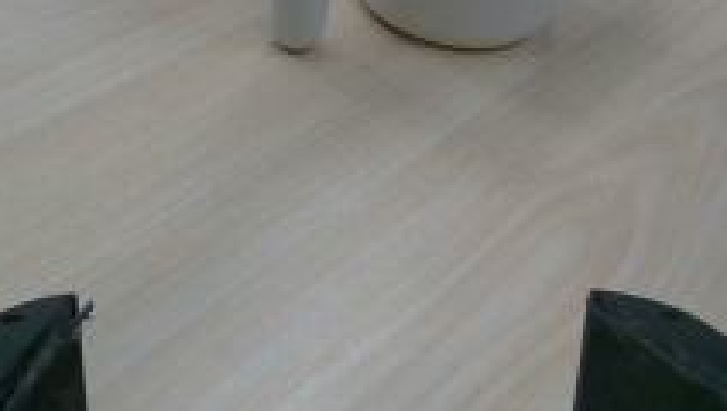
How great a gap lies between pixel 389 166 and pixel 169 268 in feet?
0.231

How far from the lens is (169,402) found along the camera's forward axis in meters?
0.146

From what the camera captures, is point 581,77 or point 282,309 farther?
point 581,77

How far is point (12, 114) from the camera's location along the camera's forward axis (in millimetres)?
202

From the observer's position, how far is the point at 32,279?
0.162m

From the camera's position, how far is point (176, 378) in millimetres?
150

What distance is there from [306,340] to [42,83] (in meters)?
0.117

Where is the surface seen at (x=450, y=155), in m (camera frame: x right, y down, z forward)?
(0.024, -0.014, 0.218)

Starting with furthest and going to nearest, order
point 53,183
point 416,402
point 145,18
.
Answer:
point 145,18
point 53,183
point 416,402

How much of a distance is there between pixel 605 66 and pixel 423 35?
63 mm

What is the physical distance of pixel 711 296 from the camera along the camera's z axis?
195 millimetres

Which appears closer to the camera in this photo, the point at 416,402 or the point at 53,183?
the point at 416,402

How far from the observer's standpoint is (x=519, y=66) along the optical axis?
25.8cm

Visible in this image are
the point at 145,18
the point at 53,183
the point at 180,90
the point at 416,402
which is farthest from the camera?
the point at 145,18

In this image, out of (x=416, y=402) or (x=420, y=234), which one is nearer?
(x=416, y=402)

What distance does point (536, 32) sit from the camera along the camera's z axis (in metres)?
0.265

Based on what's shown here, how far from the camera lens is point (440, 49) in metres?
0.259

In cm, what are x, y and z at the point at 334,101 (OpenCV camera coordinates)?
(-1.0, -3.1, 22.9)

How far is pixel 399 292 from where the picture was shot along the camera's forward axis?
17.8cm

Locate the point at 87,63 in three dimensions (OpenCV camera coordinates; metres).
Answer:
(-0.085, -0.044, 0.225)

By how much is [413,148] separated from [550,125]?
4.7 cm

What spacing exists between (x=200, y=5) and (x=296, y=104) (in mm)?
62

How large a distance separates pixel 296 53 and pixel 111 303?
11.5 cm
